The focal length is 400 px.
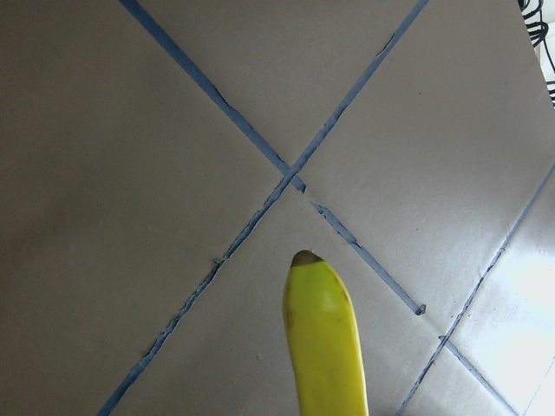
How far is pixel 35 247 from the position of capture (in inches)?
11.63

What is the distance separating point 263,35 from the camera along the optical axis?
0.355m

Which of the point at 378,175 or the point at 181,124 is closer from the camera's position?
the point at 181,124

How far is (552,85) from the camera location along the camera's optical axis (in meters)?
0.676

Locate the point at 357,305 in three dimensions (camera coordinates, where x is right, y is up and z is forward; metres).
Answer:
(0.097, -0.116, 0.492)

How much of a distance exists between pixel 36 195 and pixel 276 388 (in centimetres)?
31.5

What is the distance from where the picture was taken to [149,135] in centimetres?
32.2

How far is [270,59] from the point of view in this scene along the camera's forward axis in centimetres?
36.4

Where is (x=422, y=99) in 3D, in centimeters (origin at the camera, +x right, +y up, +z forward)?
(17.1, 13.1, 47.7)

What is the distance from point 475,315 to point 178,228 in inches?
20.42

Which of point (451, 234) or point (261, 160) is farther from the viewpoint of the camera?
point (451, 234)

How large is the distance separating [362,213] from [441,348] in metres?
0.293

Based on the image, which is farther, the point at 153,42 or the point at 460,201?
the point at 460,201

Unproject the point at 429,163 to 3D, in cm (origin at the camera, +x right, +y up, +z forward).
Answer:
(19.1, 5.9, 50.7)

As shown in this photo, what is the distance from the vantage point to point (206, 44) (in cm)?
33.1

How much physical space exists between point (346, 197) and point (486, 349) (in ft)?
1.454

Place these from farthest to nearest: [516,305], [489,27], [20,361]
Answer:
1. [516,305]
2. [489,27]
3. [20,361]

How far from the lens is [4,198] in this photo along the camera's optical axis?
279 millimetres

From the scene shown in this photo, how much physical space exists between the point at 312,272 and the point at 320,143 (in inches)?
10.05

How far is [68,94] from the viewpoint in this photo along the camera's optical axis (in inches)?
11.28

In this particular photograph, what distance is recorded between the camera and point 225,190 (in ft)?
1.202

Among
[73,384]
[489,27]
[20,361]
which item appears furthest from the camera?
[489,27]

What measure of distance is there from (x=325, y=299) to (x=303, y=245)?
25.7 centimetres
